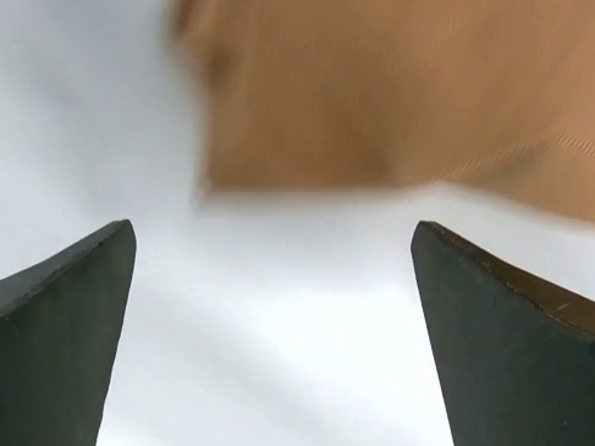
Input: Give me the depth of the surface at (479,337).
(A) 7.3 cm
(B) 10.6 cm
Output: B
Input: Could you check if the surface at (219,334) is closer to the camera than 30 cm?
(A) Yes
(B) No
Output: A
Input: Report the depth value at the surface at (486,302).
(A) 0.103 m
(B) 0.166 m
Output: A
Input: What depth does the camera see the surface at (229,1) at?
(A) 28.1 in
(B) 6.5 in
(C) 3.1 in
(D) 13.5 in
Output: B
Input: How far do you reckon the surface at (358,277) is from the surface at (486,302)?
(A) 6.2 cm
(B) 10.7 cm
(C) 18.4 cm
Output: B
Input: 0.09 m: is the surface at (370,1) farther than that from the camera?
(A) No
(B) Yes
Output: B
